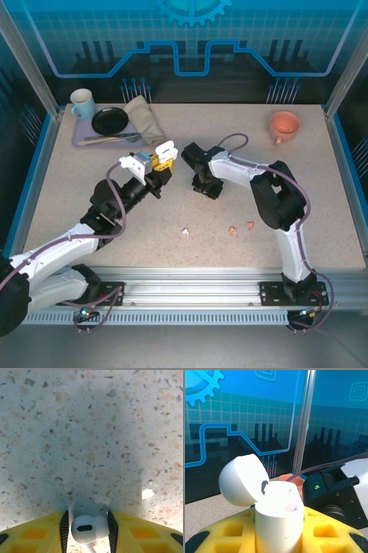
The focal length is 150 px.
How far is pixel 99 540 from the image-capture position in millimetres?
98

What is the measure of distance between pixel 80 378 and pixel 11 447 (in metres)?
0.051

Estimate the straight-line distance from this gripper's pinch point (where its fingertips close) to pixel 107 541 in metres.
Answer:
0.022

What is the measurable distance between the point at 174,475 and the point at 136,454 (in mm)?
25

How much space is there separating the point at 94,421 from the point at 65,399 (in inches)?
0.69

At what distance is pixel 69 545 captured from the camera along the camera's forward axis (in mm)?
99

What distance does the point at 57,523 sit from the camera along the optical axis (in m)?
0.072

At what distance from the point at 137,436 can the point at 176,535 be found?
4.8 centimetres

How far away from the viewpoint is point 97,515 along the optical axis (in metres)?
0.092

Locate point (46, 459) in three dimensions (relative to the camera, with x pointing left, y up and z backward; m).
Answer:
(0.025, 0.001, -0.082)

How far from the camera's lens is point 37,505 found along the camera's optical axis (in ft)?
0.297

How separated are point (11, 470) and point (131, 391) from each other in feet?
0.252

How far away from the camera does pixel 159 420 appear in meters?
0.075

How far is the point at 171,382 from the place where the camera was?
0.070 m

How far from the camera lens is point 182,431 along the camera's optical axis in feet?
0.252

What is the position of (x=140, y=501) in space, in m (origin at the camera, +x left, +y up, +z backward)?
(-0.029, -0.024, -0.089)

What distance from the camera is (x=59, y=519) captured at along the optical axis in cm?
7.6

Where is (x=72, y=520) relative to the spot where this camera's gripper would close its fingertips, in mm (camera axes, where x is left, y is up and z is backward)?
(10, -2, -1)

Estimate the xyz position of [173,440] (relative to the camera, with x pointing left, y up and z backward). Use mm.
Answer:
(-43, 11, -78)

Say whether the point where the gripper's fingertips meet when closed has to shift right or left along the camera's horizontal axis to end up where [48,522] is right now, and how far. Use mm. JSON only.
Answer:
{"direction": "left", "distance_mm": 19}

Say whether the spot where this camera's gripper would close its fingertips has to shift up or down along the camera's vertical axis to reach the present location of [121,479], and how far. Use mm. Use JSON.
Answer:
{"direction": "up", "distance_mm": 25}

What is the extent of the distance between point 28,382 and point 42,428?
22 mm

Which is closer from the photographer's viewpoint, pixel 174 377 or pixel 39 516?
pixel 174 377

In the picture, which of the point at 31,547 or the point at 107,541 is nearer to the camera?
the point at 31,547
